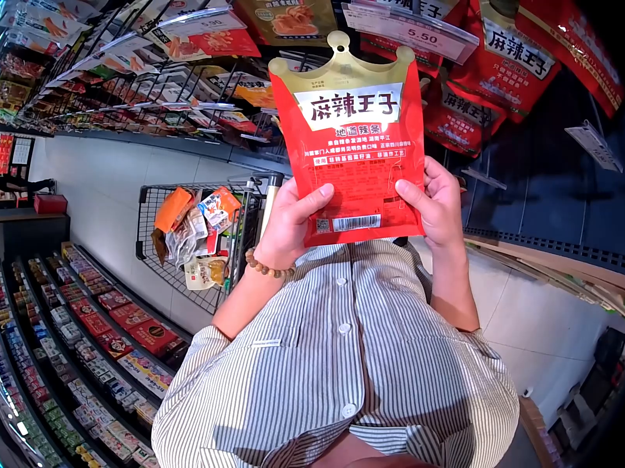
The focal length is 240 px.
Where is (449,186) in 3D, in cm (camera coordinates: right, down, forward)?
(18.0, -6.1, 27.2)

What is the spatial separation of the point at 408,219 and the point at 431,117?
51.4 cm

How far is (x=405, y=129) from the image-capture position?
259 millimetres

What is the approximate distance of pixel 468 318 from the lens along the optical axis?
32.7 cm

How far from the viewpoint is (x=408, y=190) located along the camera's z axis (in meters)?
0.28

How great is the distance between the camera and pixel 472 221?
0.65 metres

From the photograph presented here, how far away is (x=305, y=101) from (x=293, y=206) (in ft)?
0.42

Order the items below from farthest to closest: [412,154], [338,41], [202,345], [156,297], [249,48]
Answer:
[156,297] > [249,48] > [202,345] > [412,154] > [338,41]

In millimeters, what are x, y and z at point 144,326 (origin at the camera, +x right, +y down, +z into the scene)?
(-1333, 760, 1487)

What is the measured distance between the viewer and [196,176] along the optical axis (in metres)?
1.58

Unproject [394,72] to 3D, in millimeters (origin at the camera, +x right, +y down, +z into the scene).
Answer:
(104, -191, 227)

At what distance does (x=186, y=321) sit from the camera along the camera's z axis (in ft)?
5.57

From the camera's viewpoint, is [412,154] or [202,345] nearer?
[412,154]

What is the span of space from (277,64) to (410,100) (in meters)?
0.16

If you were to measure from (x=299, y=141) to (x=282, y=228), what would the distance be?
10.7 cm

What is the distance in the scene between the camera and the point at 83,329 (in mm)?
1107

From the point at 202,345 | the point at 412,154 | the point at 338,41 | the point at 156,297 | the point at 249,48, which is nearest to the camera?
the point at 338,41

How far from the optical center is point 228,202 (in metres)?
0.79

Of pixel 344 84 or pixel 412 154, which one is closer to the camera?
pixel 344 84

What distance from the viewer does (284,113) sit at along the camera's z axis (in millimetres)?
260

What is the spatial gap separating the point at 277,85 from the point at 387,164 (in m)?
0.16

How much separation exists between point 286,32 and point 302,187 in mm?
363
